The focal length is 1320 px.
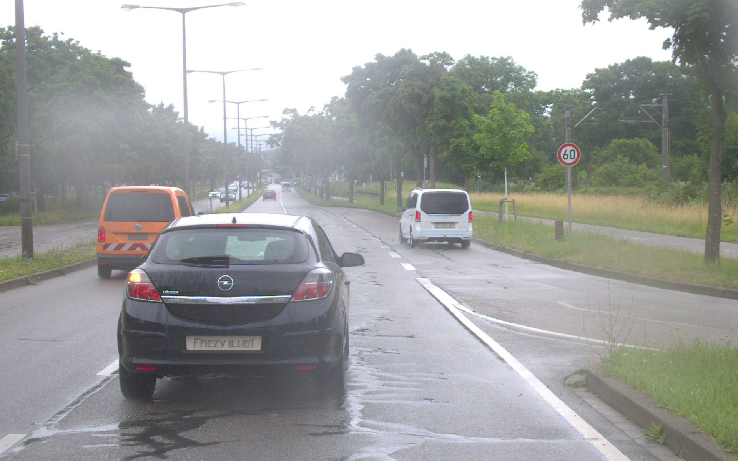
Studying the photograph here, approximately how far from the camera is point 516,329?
1591cm

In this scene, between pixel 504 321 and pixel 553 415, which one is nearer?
pixel 553 415

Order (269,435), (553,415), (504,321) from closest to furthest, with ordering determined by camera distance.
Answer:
1. (269,435)
2. (553,415)
3. (504,321)

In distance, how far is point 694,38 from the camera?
26.5m

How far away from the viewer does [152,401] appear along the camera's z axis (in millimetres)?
8759

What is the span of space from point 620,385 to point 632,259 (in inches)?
784

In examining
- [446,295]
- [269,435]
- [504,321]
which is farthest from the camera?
[446,295]

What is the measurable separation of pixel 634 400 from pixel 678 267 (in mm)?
17443

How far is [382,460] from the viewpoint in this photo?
28.4 ft

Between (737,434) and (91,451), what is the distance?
13.2 ft

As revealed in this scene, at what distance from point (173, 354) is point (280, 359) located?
716 millimetres

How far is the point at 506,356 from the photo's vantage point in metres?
12.6

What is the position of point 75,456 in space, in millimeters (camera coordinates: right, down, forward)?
(-1744, 1373, 7880)

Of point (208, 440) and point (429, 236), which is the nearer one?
point (208, 440)

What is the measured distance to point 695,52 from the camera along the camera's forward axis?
27.4m

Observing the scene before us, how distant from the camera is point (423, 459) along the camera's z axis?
7.73m

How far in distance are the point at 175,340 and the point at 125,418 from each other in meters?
0.66

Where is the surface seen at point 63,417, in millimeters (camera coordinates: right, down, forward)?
(-1978, 1246, 8611)

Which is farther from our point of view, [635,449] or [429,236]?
[429,236]

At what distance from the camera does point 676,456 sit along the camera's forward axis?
7978 millimetres

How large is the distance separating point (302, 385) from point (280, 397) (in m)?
0.18

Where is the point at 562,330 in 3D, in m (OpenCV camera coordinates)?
(2.34, 1.24, 15.73)

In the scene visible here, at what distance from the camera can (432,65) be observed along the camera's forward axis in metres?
72.3
